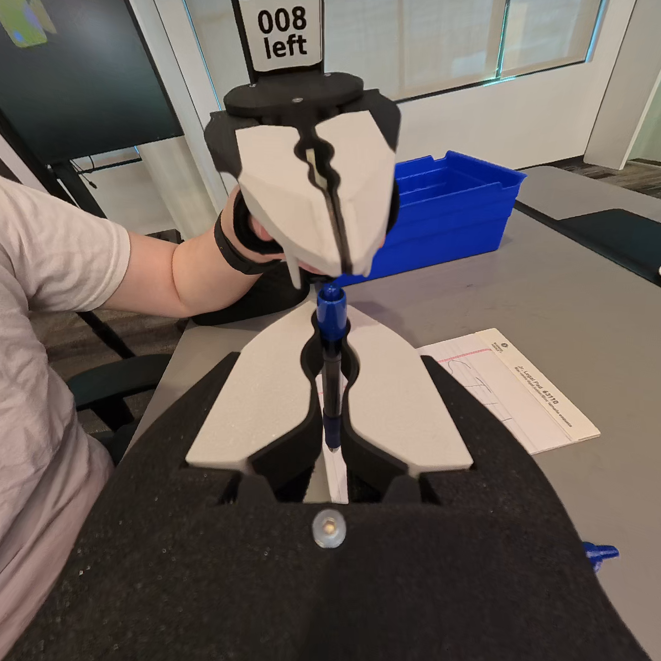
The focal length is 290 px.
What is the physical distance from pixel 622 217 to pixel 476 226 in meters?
0.25

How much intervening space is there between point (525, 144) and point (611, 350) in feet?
10.72

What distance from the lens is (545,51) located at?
2.27 meters

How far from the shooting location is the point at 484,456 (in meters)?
0.07

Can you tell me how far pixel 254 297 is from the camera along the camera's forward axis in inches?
16.21

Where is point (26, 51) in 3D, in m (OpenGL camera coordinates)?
(-1.151, 1.053, -1.081)

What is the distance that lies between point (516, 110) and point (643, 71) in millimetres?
805

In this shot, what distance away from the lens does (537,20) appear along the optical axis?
84.84 inches

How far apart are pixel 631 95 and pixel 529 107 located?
2.262ft

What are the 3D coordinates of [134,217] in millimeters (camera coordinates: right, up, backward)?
(-1878, 1081, -2736)

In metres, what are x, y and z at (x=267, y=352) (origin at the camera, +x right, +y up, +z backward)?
(-0.021, -0.007, -0.093)

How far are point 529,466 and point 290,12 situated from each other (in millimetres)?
210

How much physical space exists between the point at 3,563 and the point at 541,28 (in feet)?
12.12

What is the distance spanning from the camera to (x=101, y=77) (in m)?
1.15

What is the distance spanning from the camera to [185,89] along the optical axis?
213.3cm

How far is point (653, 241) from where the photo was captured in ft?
1.22

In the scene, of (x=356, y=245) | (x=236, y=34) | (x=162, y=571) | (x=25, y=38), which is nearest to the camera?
(x=162, y=571)

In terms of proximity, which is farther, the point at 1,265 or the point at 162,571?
the point at 1,265

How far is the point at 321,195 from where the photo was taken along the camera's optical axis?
91mm

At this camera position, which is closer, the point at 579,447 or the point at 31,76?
the point at 579,447

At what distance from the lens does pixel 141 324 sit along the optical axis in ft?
6.14

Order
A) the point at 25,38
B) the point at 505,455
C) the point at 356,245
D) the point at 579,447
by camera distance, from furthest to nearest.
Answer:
the point at 25,38 → the point at 579,447 → the point at 356,245 → the point at 505,455

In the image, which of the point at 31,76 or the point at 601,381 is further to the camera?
the point at 31,76
